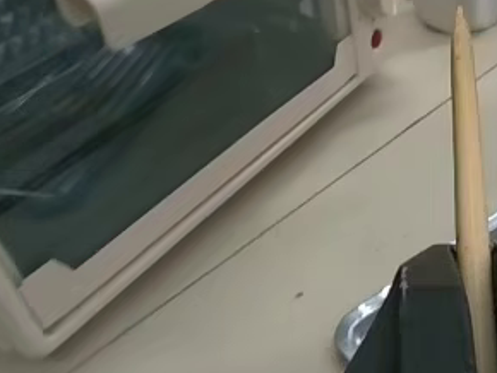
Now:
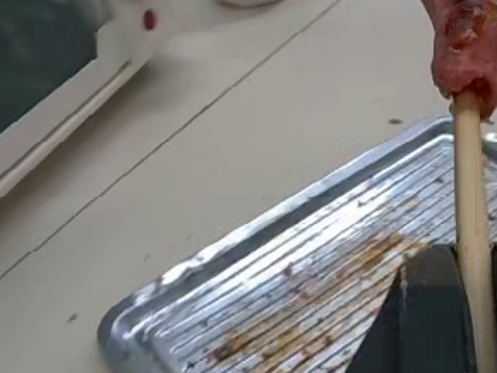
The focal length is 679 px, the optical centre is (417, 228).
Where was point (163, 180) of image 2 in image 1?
[377, 183]
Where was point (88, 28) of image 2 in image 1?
[329, 41]
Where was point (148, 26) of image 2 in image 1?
[374, 44]
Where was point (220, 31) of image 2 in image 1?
[428, 53]
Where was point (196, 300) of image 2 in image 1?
hidden
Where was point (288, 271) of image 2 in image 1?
hidden
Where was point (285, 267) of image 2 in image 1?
hidden
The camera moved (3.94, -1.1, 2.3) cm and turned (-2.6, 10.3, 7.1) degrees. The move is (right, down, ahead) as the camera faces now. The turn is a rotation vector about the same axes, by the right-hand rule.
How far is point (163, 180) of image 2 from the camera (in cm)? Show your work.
In image 1: (377, 183)
Lens distortion: small
With the camera's turn undone = (377, 183) rotated by (2.6, -10.3, -7.1) degrees = (244, 163)
Shift in x = 244 - 163 = 81 px
Pixels from centre = 244 - 417 = -173 px
Depth = (focal length * move right - pixels from centre * move ahead) / shift = (679 * 3.94 - (-173) * 2.3) / 81 = (2675.26 - (-397.9)) / 81 = 3073.16 / 81 = 37.9 cm
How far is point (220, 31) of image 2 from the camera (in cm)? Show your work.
In image 1: (428, 53)
Lens distortion: small
With the camera's turn undone = (428, 53) rotated by (2.6, -10.3, -7.1) degrees = (280, 24)
Shift in x = 280 - 220 = 60 px
Pixels from centre = 280 - 417 = -137 px
Depth = (focal length * move right - pixels from centre * move ahead) / shift = (679 * 3.94 - (-137) * 2.3) / 60 = (2675.26 - (-315.1)) / 60 = 2990.36 / 60 = 49.8 cm
